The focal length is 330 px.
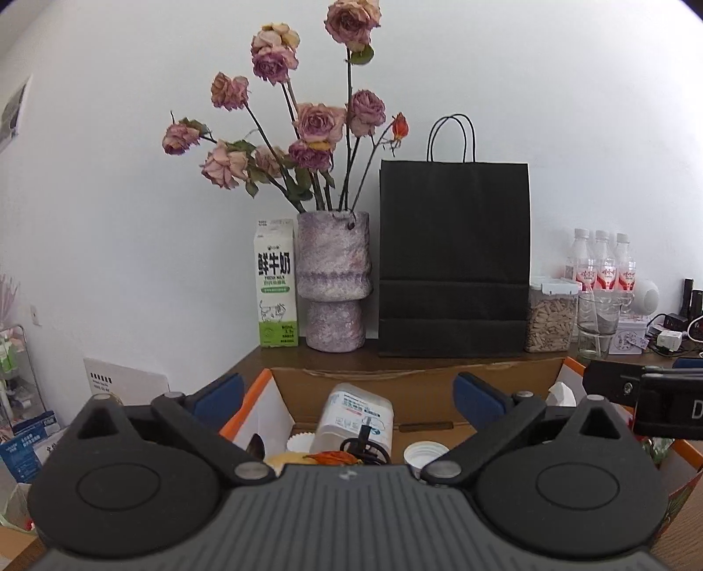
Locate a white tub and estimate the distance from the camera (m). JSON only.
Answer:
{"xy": [357, 415], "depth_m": 0.272}

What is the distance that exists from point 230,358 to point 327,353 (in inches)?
11.75

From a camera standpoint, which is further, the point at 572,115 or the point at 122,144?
the point at 122,144

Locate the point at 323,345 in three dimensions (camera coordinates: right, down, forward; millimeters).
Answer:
(-45, 91, 579)

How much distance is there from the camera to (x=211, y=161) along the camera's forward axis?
42.4cm

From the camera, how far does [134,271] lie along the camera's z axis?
0.75 meters

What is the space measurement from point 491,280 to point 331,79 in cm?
51.9

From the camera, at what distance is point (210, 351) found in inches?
29.45

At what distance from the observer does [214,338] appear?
0.74 m

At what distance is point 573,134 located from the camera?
1.730 feet

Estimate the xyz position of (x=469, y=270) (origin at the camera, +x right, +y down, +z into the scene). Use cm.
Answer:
(19.7, -3.8, 51.2)

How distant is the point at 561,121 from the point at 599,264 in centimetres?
31.8

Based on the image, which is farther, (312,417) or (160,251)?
(160,251)

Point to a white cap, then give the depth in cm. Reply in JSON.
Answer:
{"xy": [424, 452], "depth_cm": 26.0}

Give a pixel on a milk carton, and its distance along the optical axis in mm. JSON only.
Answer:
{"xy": [276, 286], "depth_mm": 586}

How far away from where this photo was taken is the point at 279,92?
60.9cm

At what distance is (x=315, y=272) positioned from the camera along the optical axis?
1.781ft

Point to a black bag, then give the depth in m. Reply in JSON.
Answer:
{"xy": [454, 259], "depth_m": 0.516}

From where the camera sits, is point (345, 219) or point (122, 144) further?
point (122, 144)

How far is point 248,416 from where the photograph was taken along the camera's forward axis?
242 millimetres

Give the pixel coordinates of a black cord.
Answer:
[364, 444]

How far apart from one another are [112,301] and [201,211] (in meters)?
0.43

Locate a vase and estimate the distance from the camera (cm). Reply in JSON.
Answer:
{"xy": [333, 281], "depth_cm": 54.0}
